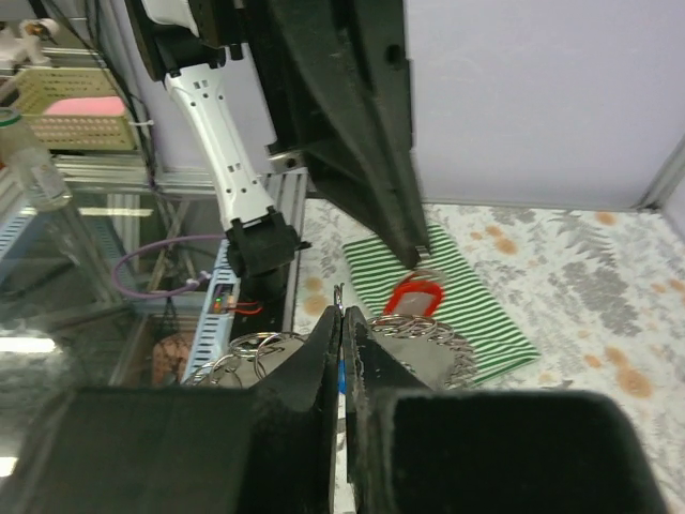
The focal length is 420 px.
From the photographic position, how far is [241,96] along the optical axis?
28.68 inches

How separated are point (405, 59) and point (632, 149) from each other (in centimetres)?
83.6

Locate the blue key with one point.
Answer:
(340, 375)

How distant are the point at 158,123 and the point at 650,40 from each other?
833mm

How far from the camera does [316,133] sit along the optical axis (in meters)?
0.195

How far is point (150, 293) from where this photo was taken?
619 mm

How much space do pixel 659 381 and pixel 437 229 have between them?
0.386 metres

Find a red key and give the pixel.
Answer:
(417, 291)

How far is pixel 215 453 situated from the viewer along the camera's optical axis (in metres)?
0.031

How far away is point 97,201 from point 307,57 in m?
0.747

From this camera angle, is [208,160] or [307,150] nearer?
[307,150]

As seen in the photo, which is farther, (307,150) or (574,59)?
(574,59)

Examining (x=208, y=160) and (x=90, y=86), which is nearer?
(x=208, y=160)

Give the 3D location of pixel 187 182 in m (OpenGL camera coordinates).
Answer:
(-0.306, 0.153, -0.807)

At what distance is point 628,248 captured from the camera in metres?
0.749

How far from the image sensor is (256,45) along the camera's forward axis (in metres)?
0.174

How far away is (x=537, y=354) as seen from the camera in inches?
22.61

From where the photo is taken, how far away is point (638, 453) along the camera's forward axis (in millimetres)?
31

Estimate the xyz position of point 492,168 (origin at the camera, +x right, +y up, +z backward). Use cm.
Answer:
(29.2, 18.6, -83.2)
